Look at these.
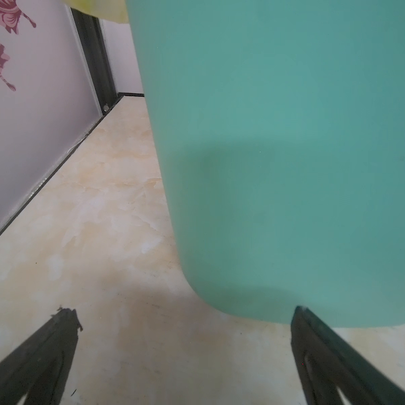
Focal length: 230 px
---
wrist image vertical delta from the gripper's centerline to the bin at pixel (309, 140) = Up: 7.0 centimetres.
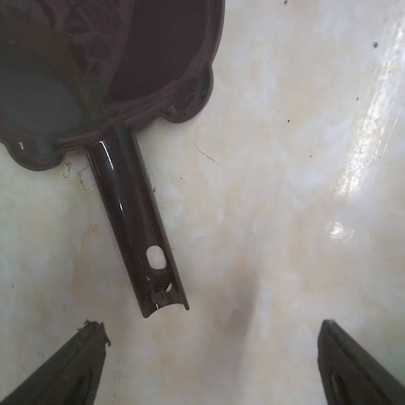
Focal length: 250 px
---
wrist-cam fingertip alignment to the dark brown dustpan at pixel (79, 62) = Left: 6.5 centimetres / up: 8.9 centimetres.
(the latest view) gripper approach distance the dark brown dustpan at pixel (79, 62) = 8.6 centimetres.
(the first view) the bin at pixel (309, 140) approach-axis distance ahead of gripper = 1.0 centimetres.
